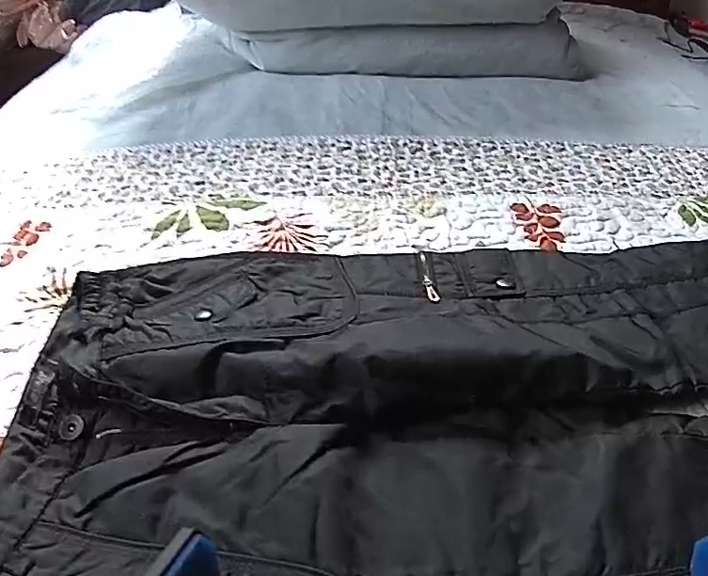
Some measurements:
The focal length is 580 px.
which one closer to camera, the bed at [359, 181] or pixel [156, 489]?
I'd say pixel [156, 489].
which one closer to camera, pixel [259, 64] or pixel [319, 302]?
I'd say pixel [319, 302].
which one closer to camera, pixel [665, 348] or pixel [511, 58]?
I'd say pixel [665, 348].
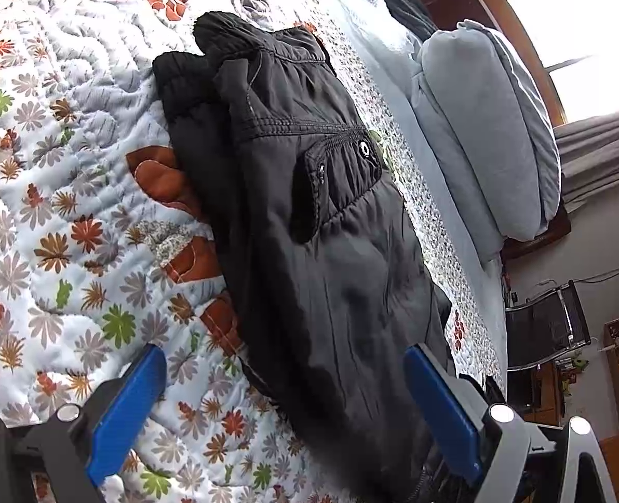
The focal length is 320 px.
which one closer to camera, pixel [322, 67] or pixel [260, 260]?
I'd say pixel [260, 260].
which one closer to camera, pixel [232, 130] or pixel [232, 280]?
I'd say pixel [232, 130].
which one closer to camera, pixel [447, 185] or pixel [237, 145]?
I'd say pixel [237, 145].
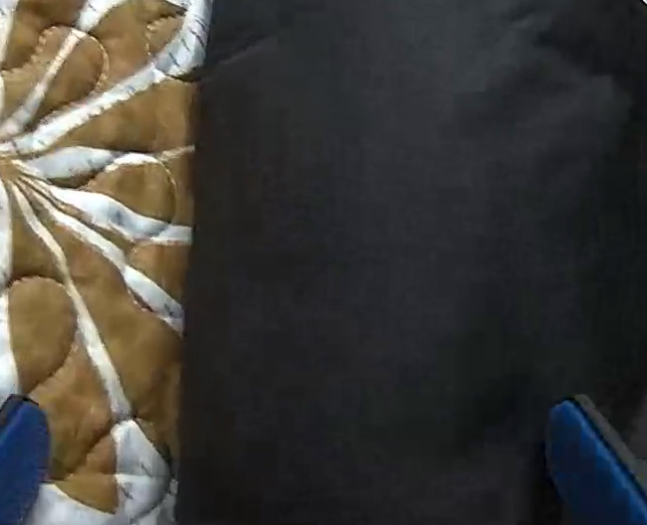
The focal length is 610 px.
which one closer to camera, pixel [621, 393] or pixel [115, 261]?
I'd say pixel [115, 261].
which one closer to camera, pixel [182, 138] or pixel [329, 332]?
I'd say pixel [329, 332].
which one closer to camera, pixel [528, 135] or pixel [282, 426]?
I'd say pixel [282, 426].
